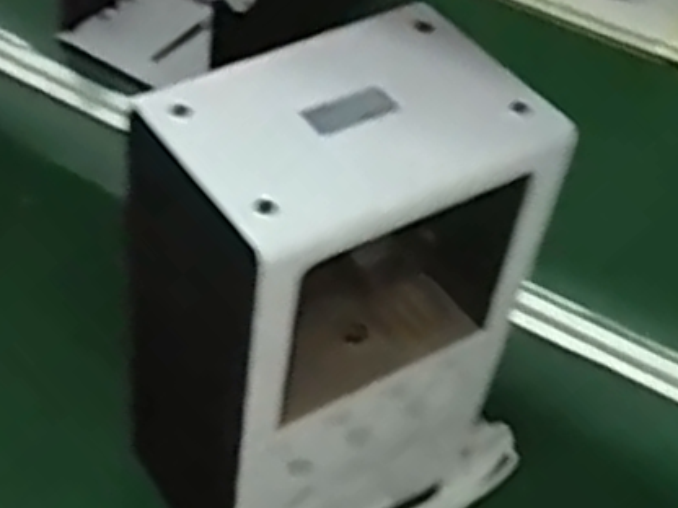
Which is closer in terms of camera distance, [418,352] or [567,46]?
[418,352]

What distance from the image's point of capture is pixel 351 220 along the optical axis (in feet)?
1.875

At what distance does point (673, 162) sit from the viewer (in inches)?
49.20

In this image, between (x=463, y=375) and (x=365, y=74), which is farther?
(x=463, y=375)

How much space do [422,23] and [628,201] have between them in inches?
25.20

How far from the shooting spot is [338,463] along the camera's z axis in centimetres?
73.0

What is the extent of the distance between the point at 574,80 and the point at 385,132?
72.8 cm

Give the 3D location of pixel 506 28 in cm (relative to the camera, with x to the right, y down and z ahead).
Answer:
(18.7, -25.5, 131.5)

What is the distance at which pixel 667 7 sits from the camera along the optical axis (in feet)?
4.354

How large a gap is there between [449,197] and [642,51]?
0.763 meters

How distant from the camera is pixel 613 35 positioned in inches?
50.91

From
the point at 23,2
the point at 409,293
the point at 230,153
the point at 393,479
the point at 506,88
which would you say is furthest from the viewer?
the point at 23,2

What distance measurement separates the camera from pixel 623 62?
4.205ft

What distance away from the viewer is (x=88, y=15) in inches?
46.67

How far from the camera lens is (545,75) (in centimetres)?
130.0

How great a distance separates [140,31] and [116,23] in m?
0.038

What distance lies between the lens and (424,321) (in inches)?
28.30

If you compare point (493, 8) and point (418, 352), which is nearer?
point (418, 352)

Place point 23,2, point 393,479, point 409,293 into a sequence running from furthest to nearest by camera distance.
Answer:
point 23,2
point 393,479
point 409,293

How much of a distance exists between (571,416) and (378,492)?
22.5cm

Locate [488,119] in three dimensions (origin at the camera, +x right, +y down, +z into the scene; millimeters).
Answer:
(79, -72, 624)

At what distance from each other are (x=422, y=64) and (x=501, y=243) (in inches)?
4.48

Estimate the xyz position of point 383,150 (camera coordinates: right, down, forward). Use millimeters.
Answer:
(23, -54, 603)
